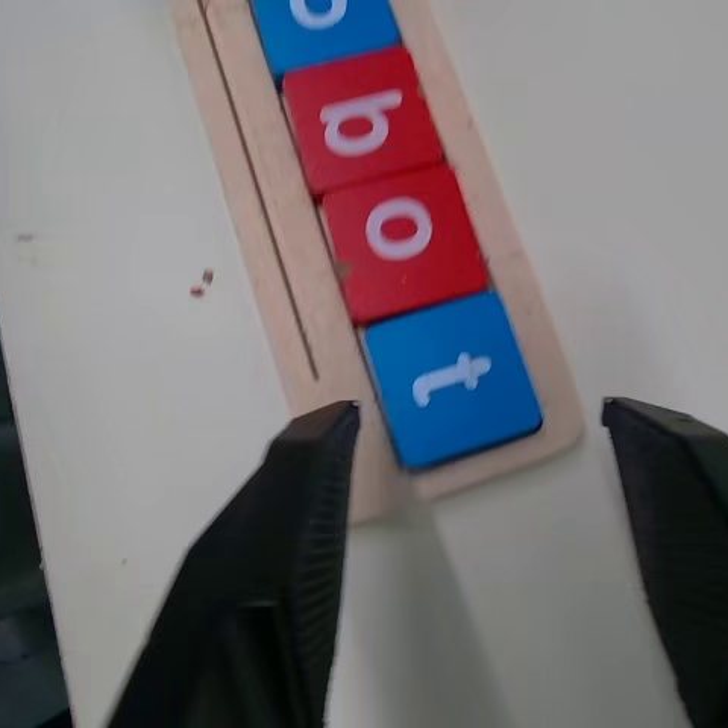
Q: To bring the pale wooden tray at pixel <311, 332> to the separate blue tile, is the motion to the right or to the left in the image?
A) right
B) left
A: A)
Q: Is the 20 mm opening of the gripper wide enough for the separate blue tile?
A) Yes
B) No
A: B)
